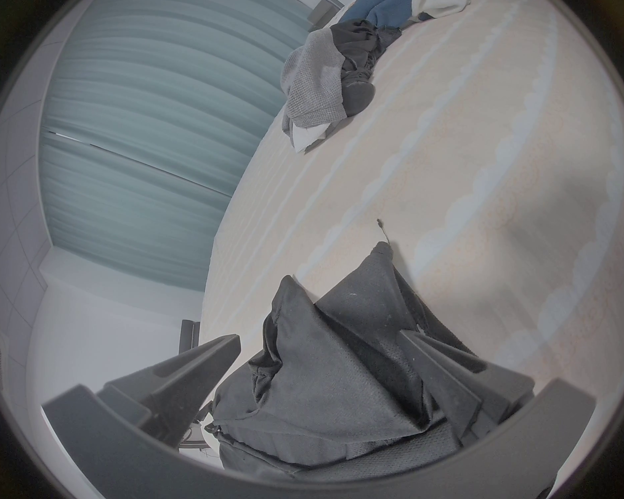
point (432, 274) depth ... 3.6 in
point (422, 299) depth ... 3.7 in
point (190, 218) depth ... 58.9 in
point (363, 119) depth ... 7.4 in
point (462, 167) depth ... 3.5 in
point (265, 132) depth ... 46.7 in
